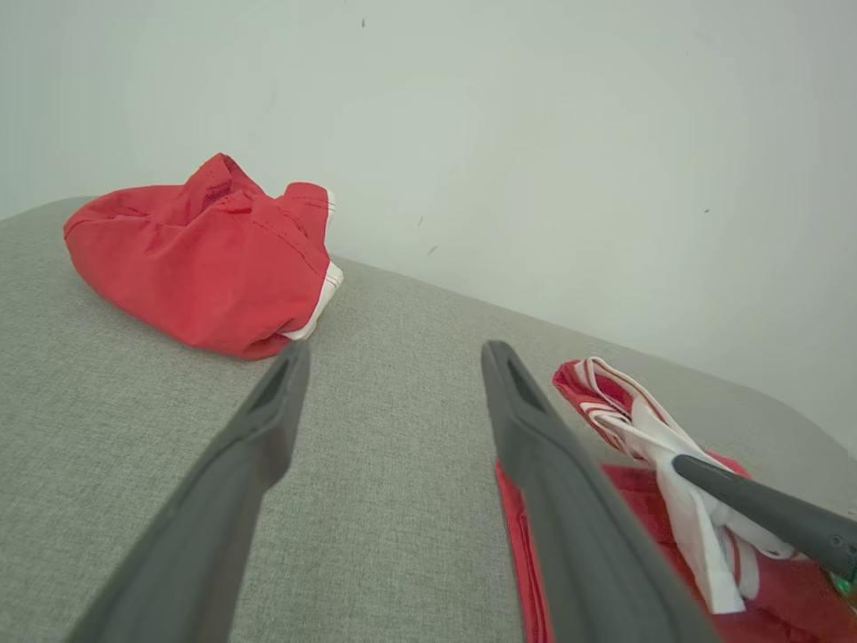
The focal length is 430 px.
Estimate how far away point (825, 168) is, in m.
0.602
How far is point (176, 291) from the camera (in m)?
0.271
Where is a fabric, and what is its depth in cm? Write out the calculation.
Location: (202, 253)
Edges: (81, 208), (335, 292)
Size in the image = √((335 - 81)² + (292 - 208)²) = 268 px
Real size ≈ 17.1 cm
Depth = focal length × real size / size in the image = 430 × 17.1 / 268 = 27.4 cm
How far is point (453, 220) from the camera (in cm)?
61.4
